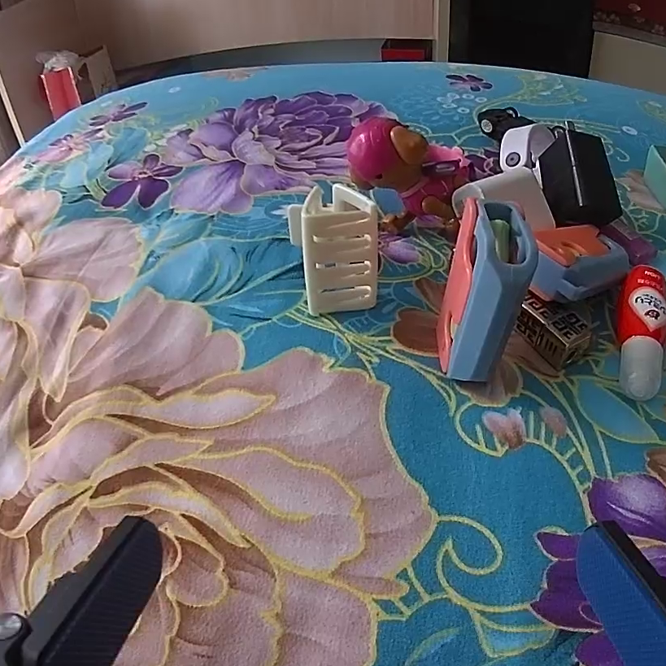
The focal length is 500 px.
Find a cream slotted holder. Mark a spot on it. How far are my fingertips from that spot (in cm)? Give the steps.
Where the fingertips would meet: at (365, 505), depth ≈ 13.1 cm
Cream slotted holder: at (336, 236), depth ≈ 19.6 cm
Ahead = object depth - fingertip depth = 19.6 - 13.1 = 6.5 cm
Right of the fingertips ≈ -1.2 cm
Down from the fingertips ≈ -9.1 cm
Total distance = √(ahead² + right² + down²) = √(6.5² + (-1.2)² + (-9.1)²) = 11.2 cm
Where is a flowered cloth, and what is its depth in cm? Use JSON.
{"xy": [101, 342], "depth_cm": 22.0}
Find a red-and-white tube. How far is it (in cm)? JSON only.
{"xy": [642, 302], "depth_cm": 20.0}
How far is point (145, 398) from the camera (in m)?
0.20
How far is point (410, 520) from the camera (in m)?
0.16
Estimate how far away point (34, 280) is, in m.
0.26
